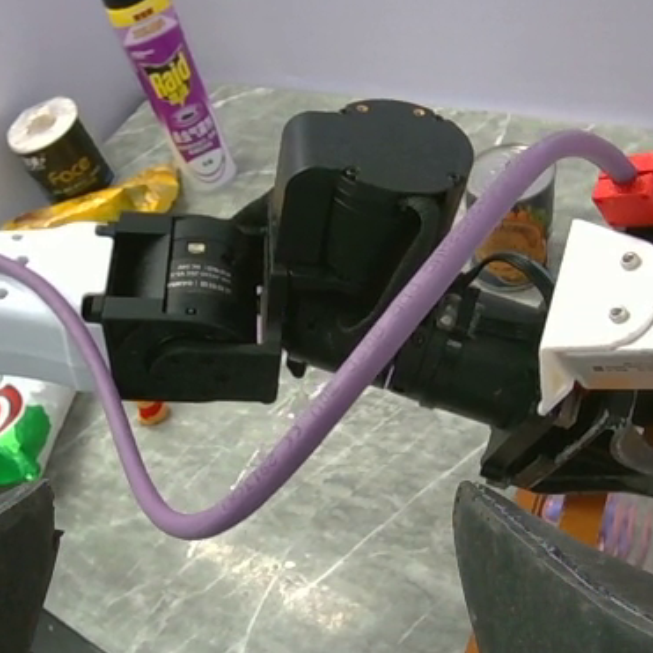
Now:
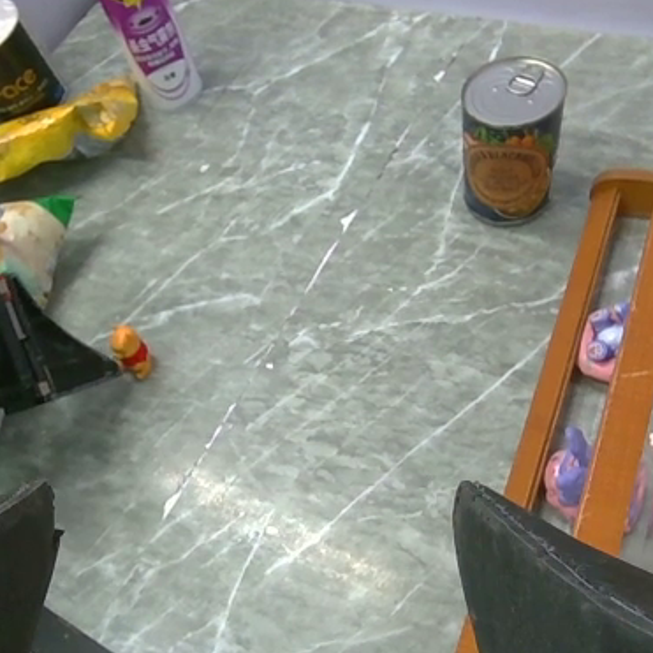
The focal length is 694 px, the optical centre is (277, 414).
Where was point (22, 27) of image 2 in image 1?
[79, 122]
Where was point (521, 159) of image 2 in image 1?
[518, 231]
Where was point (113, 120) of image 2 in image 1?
[156, 200]
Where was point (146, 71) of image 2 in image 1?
[187, 158]
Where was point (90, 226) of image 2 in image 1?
hidden
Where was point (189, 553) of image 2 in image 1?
[212, 585]
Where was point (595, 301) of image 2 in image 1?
hidden
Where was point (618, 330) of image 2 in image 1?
hidden
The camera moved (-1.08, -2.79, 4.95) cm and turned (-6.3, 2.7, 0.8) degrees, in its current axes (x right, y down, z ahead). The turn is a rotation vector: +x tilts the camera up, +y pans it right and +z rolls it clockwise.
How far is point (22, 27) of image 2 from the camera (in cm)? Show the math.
Same point in image 1: (79, 122)
Lens distortion: small
Without the rotation = (79, 122) rotated by (6.3, -2.7, -0.8) degrees = (26, 25)
Shift in x = 26 - 22 = 4 px, too small to triangulate
Depth by eye ≈ 74.5 cm
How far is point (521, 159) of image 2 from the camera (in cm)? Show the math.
Same point in image 1: (518, 231)
Lens distortion: small
Without the rotation = (518, 231) rotated by (6.3, -2.7, -0.8) degrees = (487, 147)
Shift in x = 487 - 521 = -34 px
Pixels from centre = 487 - 277 = 210 px
Depth = (focal length · move right - pixels from centre · move ahead) / shift = (694 · (-1.08) - 210 · 4.95) / (-34) = (-749.52 - 1039.5) / (-34) = -1789.02 / (-34) = 52.6 cm
